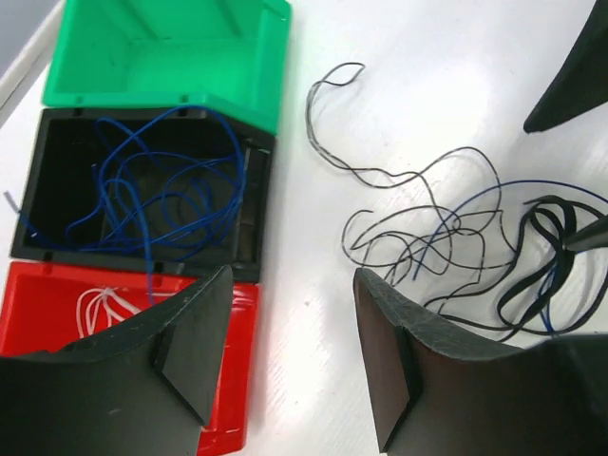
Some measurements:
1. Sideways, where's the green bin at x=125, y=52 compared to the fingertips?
Left: 17.0 cm
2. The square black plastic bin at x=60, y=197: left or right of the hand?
Left
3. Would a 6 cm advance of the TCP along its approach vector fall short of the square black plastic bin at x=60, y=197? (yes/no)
Yes
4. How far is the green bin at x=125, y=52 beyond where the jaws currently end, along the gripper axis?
28.3 cm
